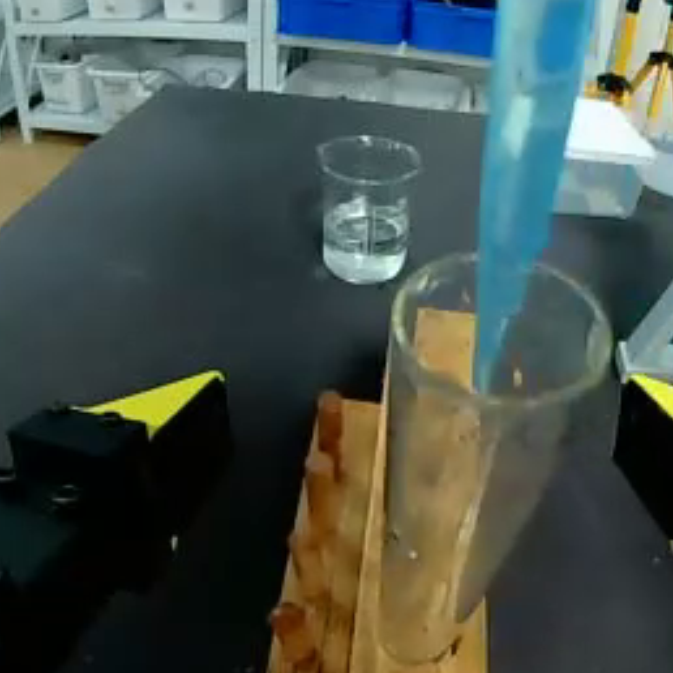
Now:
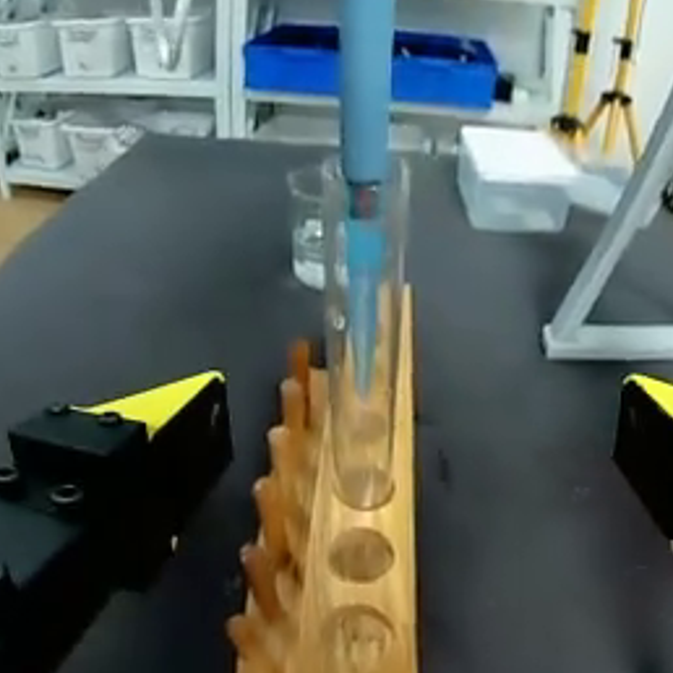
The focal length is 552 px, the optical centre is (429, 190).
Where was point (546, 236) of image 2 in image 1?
[612, 222]
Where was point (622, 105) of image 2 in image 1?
[670, 67]
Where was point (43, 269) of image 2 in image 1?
[34, 248]
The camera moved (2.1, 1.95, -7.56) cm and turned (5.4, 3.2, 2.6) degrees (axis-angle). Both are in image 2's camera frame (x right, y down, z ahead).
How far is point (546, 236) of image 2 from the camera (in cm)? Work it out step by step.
Same point in image 1: (612, 222)
Lens distortion: too large to triangulate
Depth ≈ 55.4 cm
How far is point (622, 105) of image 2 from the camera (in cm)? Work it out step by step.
Same point in image 1: (670, 67)
Lens distortion: too large to triangulate
Depth ≈ 196.7 cm
